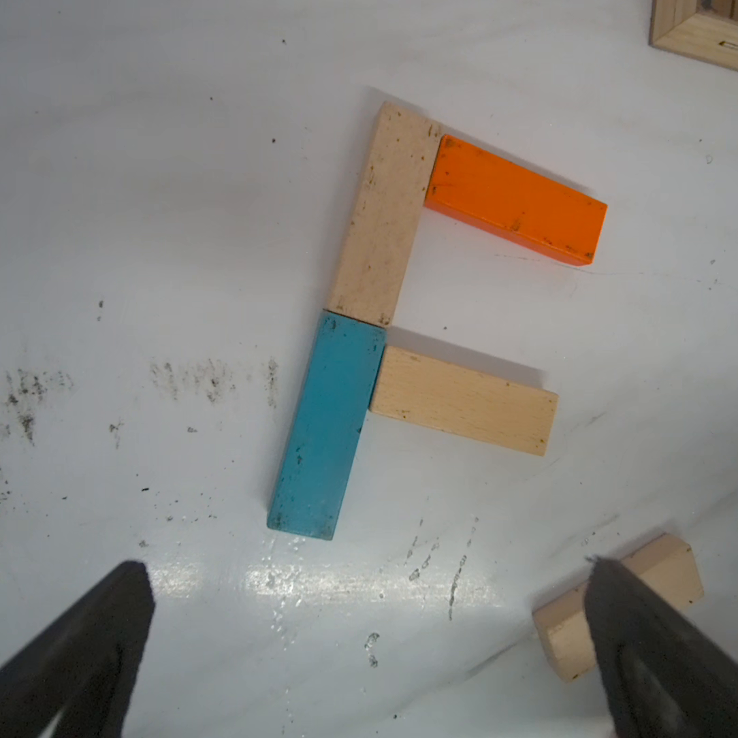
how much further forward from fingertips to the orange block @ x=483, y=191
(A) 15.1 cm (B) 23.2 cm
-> (A) 15.1 cm
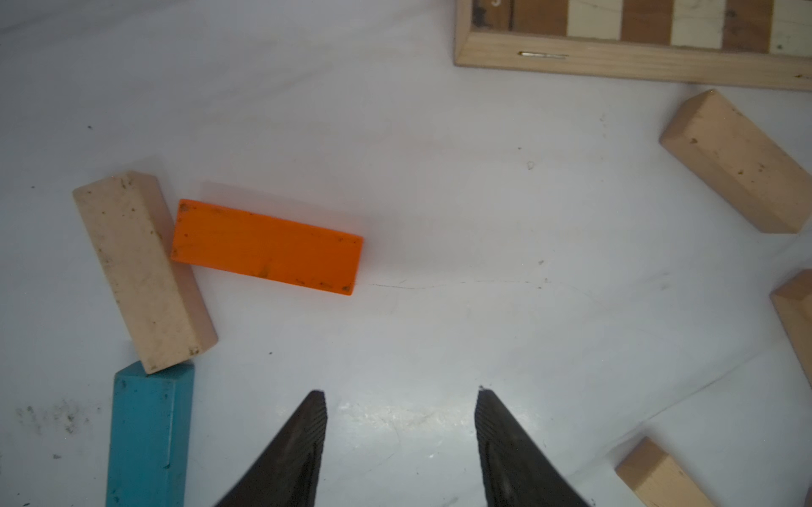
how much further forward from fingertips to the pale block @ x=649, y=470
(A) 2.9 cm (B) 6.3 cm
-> (A) 2.9 cm
